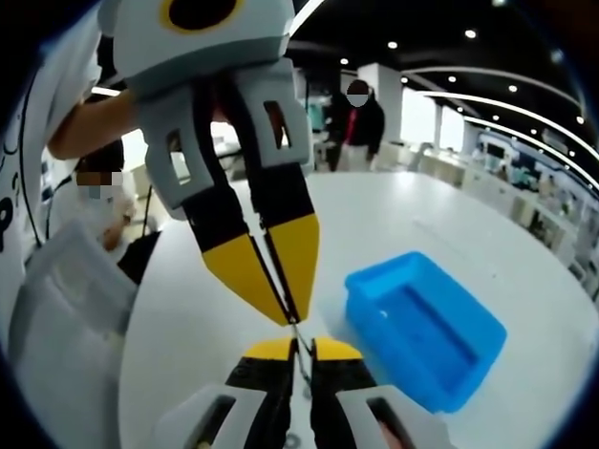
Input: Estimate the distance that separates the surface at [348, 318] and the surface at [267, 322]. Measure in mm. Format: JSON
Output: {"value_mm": 95}
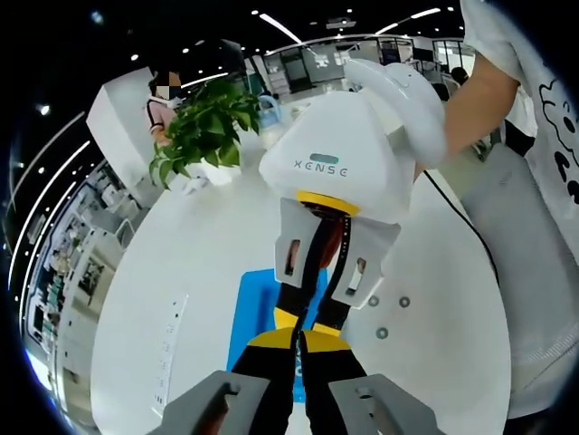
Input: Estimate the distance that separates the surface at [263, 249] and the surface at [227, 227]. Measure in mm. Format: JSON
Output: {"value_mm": 143}
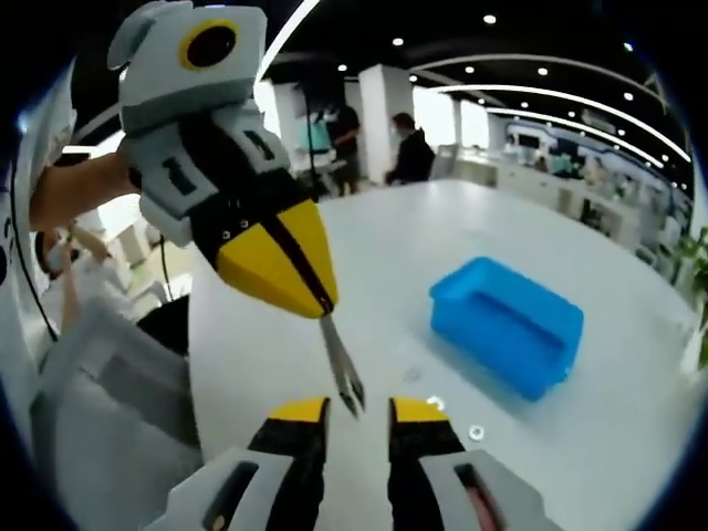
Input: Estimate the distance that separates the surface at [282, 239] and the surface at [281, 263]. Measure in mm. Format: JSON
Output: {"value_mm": 14}
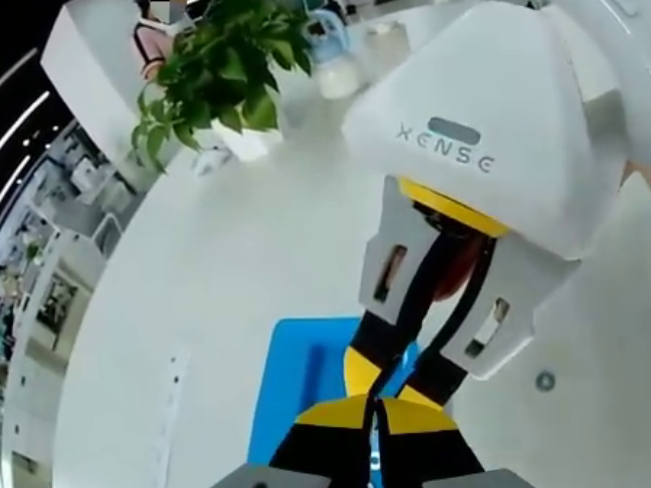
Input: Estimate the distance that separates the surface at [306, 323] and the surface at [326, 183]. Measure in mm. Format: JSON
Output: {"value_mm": 248}
